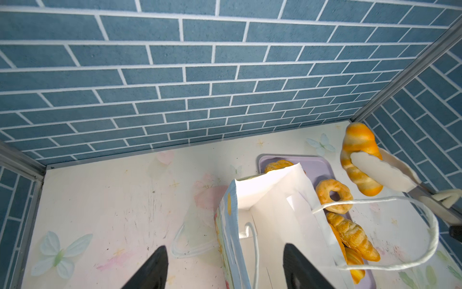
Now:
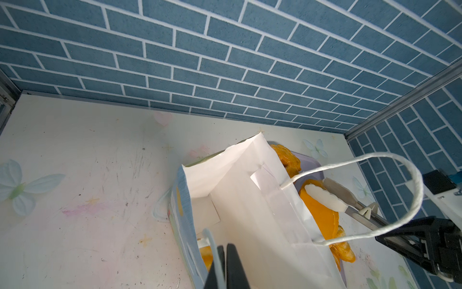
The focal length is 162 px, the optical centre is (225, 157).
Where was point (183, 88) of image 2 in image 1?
[178, 127]
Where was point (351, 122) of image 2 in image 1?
[354, 107]
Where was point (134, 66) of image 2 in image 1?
[130, 122]
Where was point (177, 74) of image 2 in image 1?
[169, 118]
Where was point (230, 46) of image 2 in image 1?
[210, 83]
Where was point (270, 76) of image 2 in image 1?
[256, 94]
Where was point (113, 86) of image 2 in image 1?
[117, 142]
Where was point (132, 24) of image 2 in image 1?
[120, 93]
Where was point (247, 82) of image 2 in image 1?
[236, 105]
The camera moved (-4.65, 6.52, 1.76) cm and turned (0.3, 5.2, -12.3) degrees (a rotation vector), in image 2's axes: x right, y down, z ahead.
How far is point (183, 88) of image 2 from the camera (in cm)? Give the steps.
Same point in image 1: (178, 127)
Lens distortion: small, but non-square pixels can throw off triangulation
Depth by eye: about 45.4 cm
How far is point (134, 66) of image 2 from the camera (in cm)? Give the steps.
Same point in image 1: (130, 122)
Lens distortion: small, but non-square pixels can throw off triangulation
Depth by eye: about 38.9 cm
